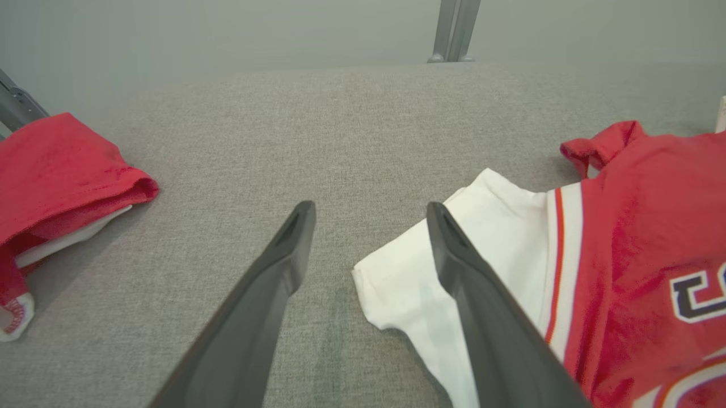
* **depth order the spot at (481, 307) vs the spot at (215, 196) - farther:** the spot at (215, 196)
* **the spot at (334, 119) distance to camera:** 25.7 centimetres
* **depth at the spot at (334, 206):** 19.4 centimetres
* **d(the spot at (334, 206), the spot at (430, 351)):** 10.5 centimetres
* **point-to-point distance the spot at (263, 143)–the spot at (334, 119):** 6.8 centimetres
